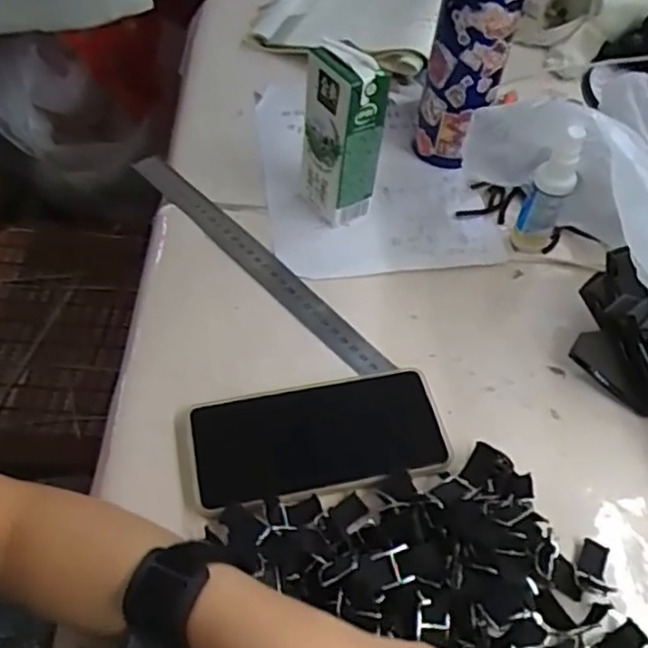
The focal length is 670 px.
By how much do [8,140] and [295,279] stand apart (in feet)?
2.407

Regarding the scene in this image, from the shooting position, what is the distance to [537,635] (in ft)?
1.216

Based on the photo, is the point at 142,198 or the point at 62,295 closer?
the point at 62,295

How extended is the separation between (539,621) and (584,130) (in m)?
0.325

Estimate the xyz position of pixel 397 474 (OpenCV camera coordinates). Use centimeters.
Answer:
(4.6, 9.5, 42.2)

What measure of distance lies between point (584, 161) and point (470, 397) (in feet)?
0.646

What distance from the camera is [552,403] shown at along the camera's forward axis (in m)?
0.476

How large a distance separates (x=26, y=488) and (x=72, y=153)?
0.787m

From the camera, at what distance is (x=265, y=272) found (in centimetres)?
52.4

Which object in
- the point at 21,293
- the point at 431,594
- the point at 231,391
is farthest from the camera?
the point at 21,293

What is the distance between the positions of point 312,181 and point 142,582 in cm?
34.3

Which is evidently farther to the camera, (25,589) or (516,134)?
(516,134)

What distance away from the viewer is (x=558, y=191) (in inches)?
19.82

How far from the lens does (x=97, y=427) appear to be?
26.77 inches

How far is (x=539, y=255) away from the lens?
0.557 meters

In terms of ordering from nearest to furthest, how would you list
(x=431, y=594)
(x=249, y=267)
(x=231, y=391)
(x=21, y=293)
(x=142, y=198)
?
(x=431, y=594), (x=231, y=391), (x=249, y=267), (x=21, y=293), (x=142, y=198)

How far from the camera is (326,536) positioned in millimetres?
391

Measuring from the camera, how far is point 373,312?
50.7 centimetres

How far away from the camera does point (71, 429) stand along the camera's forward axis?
2.230 ft

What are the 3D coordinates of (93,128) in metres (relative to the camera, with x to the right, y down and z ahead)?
(-0.376, -0.319, 1.092)

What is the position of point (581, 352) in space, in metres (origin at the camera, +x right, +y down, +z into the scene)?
(0.179, 0.020, 0.467)

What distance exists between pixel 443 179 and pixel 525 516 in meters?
0.327

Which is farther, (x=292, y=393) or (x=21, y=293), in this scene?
(x=21, y=293)
